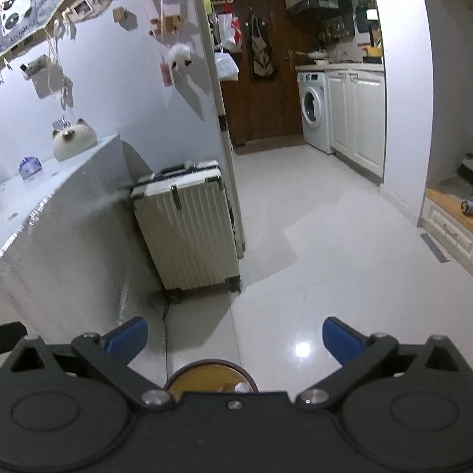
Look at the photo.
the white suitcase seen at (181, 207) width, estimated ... 0.3 metres.
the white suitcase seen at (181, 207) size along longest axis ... 0.5 metres.
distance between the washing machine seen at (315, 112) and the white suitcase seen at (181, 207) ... 2.1 metres.
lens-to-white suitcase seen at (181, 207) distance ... 0.9 metres.
